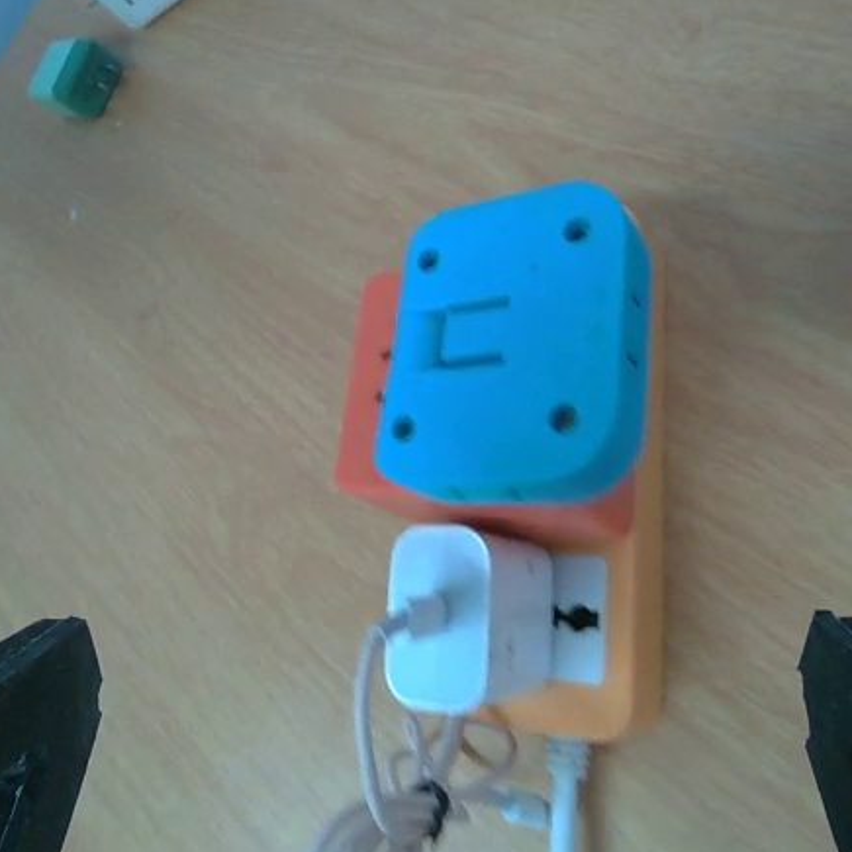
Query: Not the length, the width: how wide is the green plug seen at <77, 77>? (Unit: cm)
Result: 4.7 centimetres, roughly.
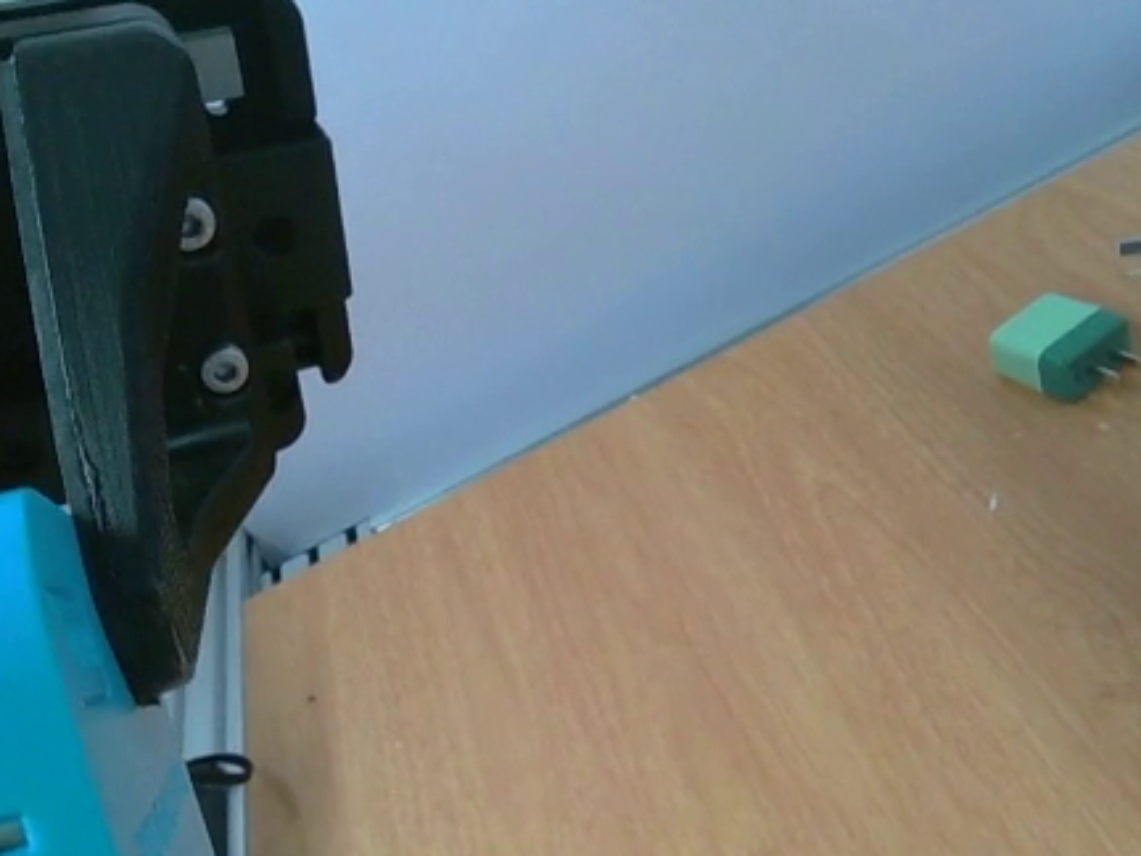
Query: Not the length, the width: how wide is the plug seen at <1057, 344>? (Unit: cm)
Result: 5.2 centimetres, roughly.
